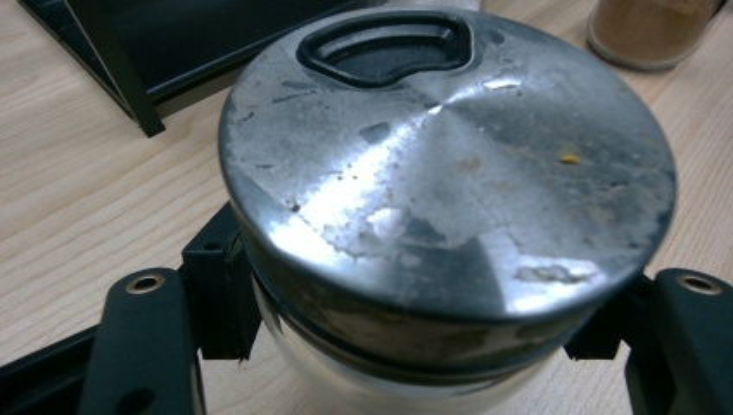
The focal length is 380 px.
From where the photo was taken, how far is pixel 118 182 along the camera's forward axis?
188mm

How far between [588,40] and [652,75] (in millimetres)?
53

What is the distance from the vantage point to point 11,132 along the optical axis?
0.688ft

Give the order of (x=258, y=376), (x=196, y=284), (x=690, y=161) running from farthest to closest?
(x=690, y=161) → (x=258, y=376) → (x=196, y=284)

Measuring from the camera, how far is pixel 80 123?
21.5cm

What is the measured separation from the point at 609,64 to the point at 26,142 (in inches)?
15.08

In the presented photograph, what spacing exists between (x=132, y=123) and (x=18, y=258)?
0.301 feet

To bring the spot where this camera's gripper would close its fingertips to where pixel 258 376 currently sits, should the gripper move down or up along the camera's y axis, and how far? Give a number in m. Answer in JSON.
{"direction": "down", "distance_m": 0.053}

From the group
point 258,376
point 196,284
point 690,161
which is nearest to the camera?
point 196,284

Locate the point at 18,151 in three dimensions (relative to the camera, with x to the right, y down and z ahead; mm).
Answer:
(-187, -31, 200)

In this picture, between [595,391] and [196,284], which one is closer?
[196,284]

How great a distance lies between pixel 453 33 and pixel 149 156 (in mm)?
183

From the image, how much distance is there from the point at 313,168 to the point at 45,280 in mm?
163

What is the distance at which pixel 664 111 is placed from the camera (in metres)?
0.247

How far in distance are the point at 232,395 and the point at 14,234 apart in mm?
128

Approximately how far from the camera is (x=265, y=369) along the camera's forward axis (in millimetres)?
137

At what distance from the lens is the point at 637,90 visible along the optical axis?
0.261m

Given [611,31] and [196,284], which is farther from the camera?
[611,31]

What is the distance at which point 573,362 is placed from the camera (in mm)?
142

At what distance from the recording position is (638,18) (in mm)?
247

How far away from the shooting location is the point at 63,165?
19.4cm

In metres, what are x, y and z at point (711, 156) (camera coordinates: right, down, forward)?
(0.203, -0.030, 0.219)

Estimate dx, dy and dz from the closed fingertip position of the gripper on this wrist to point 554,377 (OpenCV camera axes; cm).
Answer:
(6.0, 5.6, 2.5)

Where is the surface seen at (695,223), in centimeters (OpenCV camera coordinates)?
(16.5, 0.8, 18.6)

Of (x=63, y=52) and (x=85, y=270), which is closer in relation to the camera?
(x=85, y=270)

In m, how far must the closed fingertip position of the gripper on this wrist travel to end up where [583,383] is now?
0.094

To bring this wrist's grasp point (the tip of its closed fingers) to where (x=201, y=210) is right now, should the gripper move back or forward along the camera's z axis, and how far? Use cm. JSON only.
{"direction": "forward", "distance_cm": 6.6}
